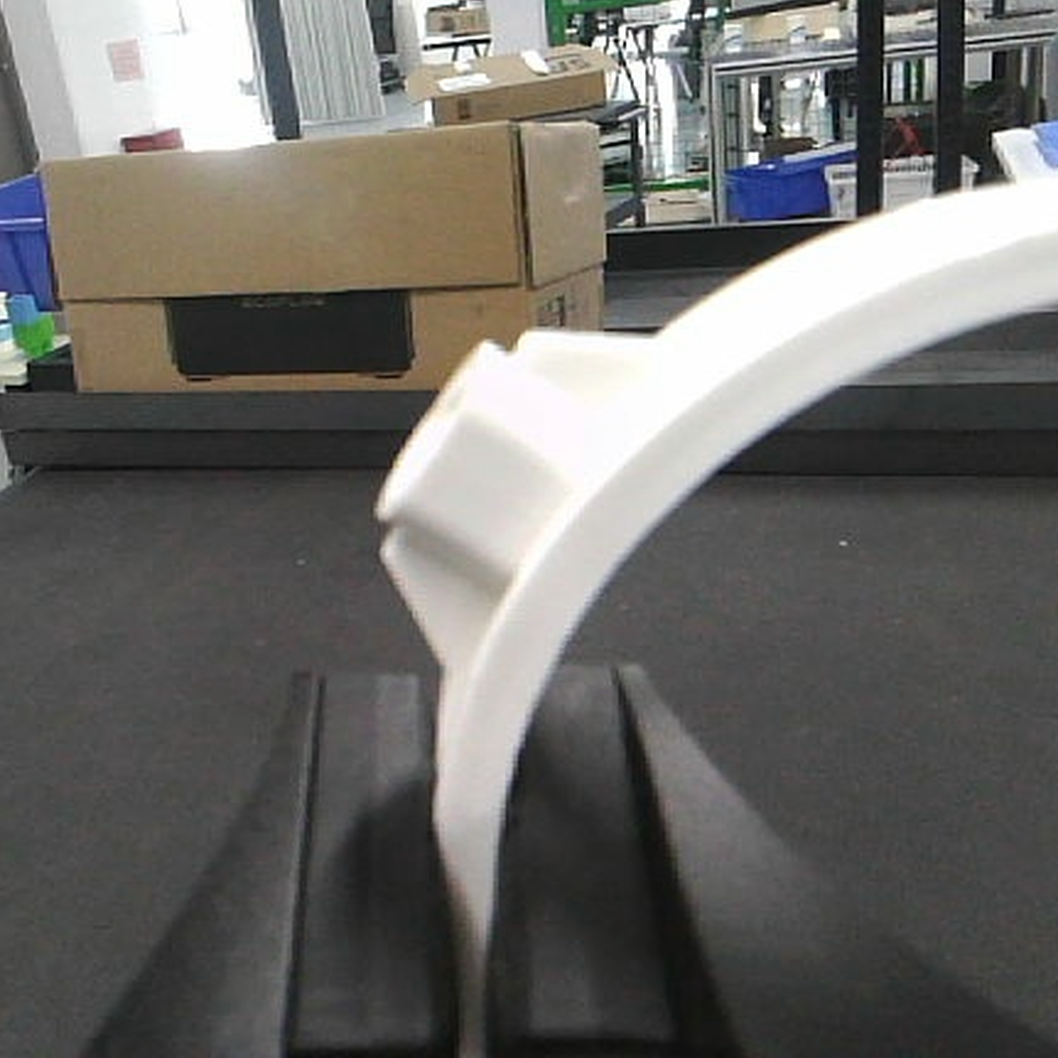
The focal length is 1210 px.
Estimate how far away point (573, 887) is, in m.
0.082
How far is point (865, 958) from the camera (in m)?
0.072
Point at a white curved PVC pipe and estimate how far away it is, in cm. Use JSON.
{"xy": [556, 450], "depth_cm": 8.7}
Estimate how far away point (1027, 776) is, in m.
0.604
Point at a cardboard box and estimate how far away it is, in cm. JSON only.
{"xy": [332, 261], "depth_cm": 103.3}
